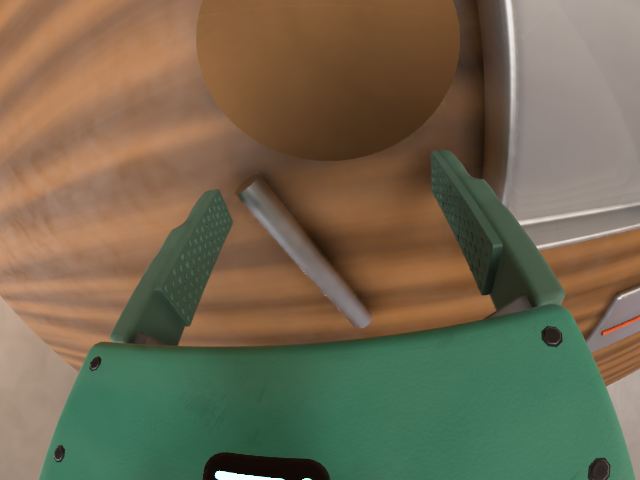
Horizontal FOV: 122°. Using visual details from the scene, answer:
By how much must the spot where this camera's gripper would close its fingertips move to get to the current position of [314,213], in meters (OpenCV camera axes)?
(-0.005, 0.010, 0.025)

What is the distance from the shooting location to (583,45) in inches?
3.42

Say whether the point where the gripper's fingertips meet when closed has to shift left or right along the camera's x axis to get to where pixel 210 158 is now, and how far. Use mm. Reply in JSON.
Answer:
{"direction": "left", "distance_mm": 60}

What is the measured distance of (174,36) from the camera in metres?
0.107

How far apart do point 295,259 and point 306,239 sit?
0.013 metres

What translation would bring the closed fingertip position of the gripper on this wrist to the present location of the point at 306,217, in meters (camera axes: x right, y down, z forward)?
(-0.010, 0.012, 0.027)

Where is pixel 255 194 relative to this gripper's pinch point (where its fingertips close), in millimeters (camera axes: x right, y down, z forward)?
(-34, 3, 1)

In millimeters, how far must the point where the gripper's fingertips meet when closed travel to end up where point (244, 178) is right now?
45

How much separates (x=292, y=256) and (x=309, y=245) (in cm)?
1.2

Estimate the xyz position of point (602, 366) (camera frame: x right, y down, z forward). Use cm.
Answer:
(51.9, 23.2, 34.0)

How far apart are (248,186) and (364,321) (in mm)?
125

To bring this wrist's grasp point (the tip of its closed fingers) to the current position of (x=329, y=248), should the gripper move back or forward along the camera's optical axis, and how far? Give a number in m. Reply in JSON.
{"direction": "forward", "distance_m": 0.040}

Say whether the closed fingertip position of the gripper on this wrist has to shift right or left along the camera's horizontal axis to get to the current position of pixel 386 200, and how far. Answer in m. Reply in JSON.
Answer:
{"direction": "right", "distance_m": 0.034}

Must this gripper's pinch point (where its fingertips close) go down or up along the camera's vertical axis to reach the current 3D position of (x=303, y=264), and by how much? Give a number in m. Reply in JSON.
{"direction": "down", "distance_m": 0.039}

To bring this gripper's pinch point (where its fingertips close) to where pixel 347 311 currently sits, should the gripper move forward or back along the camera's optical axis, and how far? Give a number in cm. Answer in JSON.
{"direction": "forward", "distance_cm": 5.4}

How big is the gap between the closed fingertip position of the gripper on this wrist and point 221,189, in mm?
60

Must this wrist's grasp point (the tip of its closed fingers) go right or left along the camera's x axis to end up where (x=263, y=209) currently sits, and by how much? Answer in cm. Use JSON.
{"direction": "left", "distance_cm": 3.1}

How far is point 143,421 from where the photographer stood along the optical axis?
41 mm

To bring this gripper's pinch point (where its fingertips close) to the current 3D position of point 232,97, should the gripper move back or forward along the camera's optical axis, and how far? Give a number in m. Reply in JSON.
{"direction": "back", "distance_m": 0.039}

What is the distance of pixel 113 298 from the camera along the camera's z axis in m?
0.235
